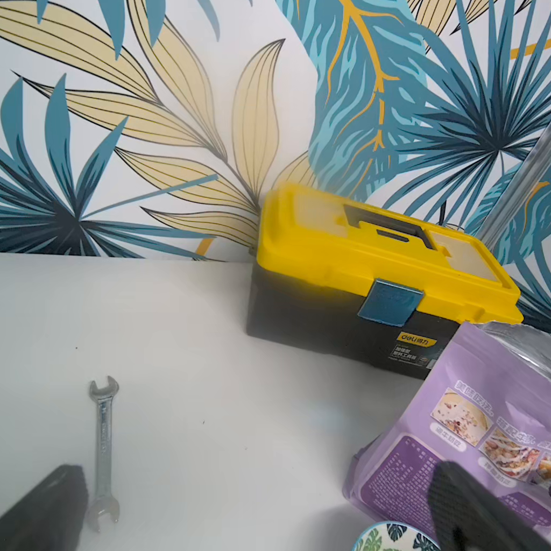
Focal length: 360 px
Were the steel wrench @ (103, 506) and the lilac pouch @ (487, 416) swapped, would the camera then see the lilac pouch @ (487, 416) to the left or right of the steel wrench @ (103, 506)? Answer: Left.
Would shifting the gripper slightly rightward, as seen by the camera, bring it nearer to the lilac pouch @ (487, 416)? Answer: Yes.
